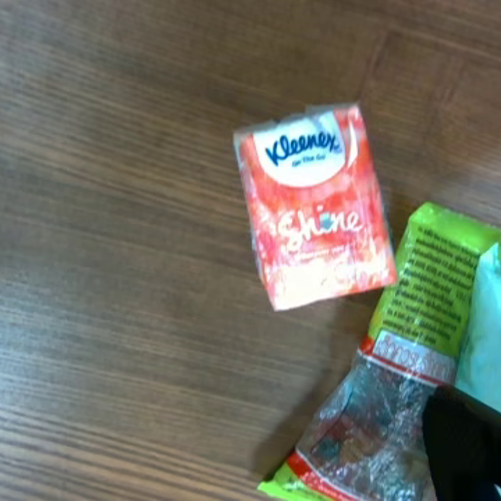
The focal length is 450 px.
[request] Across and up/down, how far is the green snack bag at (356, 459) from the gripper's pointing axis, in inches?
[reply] You'd move 2.9 in right and 4.4 in down.
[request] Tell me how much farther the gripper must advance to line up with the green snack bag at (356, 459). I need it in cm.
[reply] That'd be 7.9 cm.
